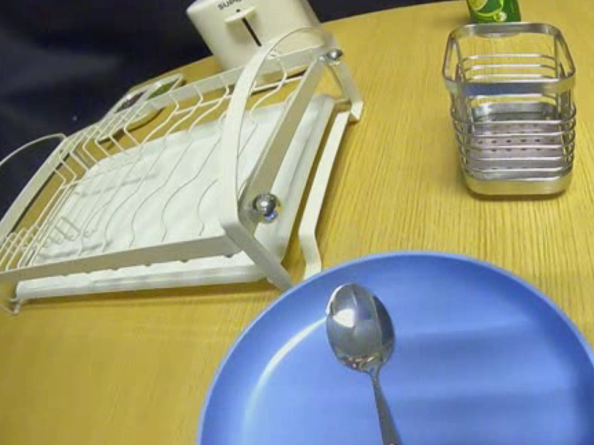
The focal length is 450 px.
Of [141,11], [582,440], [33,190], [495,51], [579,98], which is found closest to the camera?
[582,440]

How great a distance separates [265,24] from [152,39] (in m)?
0.493

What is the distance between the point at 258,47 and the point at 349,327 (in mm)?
410

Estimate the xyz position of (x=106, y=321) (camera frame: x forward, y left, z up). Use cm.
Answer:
(35.2, 16.4, -8.7)

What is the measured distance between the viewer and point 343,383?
7.97 inches

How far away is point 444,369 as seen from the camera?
7.34 inches

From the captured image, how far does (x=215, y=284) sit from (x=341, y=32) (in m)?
0.489

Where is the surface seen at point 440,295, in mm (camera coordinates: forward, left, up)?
(207, -69, -39)

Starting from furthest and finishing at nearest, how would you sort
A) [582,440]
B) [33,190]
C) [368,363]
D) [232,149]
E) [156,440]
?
[33,190] → [156,440] → [232,149] → [368,363] → [582,440]

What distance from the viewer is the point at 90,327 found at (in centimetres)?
35.9

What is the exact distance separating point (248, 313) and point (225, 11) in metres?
0.383

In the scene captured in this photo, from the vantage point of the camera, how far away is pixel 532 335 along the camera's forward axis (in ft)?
0.558

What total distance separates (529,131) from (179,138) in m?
0.387

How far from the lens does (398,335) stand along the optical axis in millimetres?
208

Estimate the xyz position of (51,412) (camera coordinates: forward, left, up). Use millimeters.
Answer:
(309, 218, -165)

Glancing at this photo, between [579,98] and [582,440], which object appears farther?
[579,98]

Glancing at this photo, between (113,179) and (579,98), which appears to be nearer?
(579,98)

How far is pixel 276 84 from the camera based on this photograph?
0.523 meters

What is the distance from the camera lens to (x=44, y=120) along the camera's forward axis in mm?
983

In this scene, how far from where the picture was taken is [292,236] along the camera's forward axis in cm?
30.2

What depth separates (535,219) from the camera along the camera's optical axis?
9.29 inches

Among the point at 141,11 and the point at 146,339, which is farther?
the point at 141,11

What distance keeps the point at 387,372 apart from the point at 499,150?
153 mm
